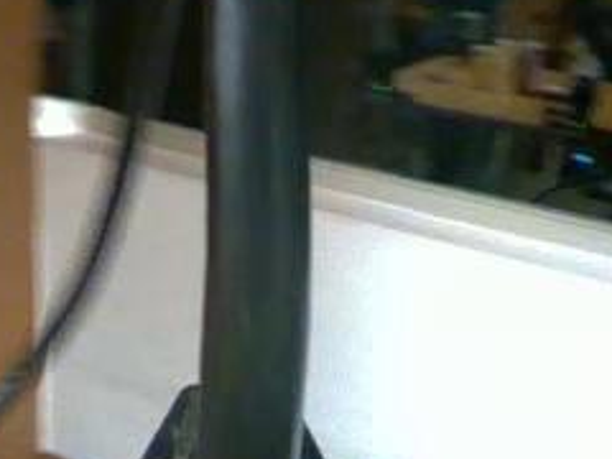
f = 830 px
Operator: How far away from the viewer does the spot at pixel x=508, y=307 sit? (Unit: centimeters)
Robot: 67.4 centimeters
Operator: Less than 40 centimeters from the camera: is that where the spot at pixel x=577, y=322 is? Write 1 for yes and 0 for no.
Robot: 0
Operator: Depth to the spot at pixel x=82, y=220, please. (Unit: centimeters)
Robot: 81.7 centimeters
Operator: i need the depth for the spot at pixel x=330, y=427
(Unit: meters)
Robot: 0.777 meters
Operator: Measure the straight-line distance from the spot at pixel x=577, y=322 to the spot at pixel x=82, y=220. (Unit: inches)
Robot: 18.3 inches
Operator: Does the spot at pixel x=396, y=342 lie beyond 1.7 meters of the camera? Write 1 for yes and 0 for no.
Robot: 0
